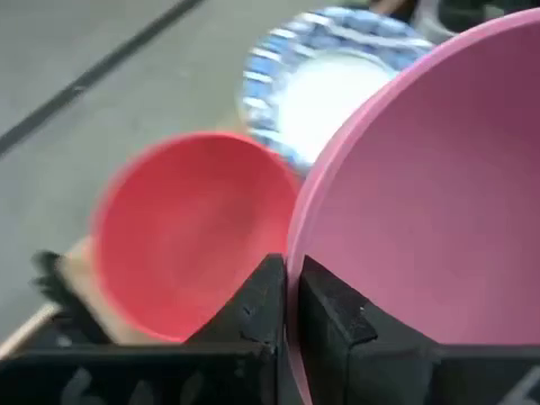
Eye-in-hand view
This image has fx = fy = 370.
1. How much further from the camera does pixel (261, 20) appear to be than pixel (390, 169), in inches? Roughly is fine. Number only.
62
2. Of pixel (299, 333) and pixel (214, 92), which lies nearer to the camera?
pixel (299, 333)
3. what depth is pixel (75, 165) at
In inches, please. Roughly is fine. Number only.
59
